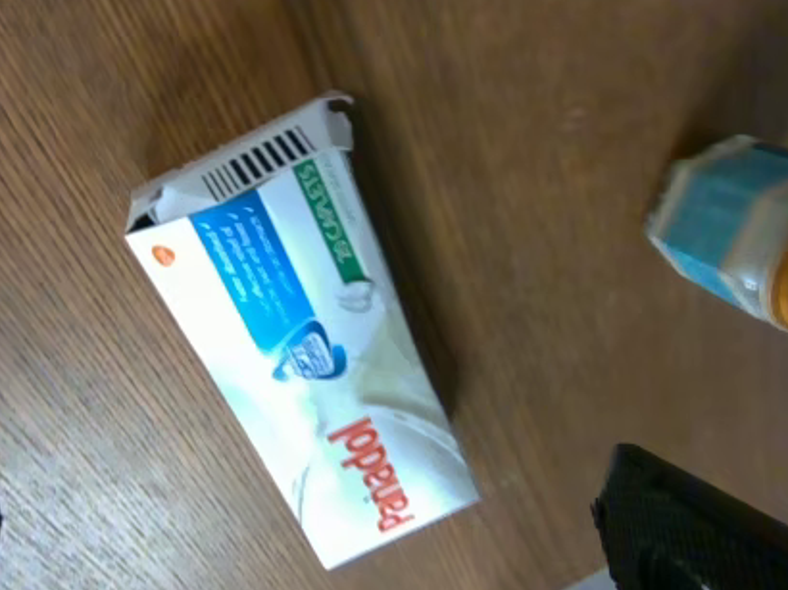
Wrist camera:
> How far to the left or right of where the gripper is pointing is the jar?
11.4 cm right, approximately.
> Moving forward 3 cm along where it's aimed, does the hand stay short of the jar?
Yes
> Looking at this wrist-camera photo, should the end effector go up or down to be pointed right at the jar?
Shift up, then it points at the jar.
